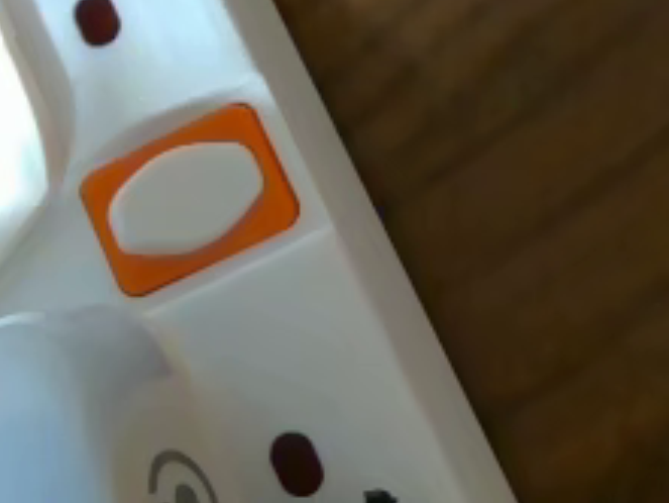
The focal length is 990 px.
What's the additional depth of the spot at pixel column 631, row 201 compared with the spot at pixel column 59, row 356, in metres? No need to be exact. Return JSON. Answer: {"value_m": 0.03}
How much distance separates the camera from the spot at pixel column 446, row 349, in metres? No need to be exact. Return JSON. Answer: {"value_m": 0.12}
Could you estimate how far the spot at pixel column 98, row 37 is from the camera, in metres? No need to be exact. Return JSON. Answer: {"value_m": 0.11}
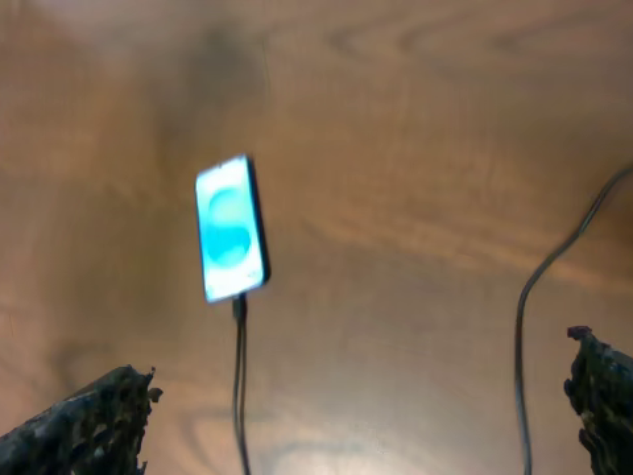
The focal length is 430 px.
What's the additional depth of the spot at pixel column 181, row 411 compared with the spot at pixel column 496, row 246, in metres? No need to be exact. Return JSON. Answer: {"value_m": 0.07}
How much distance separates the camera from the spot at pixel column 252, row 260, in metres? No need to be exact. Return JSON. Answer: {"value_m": 0.46}
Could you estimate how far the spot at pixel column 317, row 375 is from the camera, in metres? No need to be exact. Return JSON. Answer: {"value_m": 0.40}
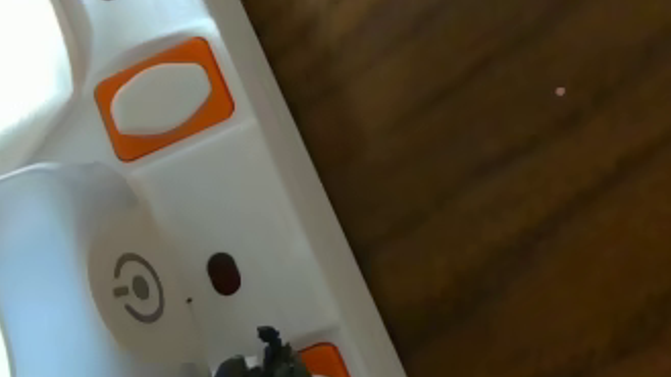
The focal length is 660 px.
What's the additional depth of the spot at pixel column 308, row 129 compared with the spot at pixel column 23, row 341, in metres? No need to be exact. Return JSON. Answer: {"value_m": 0.05}
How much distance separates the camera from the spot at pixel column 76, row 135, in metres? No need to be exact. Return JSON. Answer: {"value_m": 0.11}
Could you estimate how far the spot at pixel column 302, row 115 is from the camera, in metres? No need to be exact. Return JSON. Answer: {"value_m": 0.13}
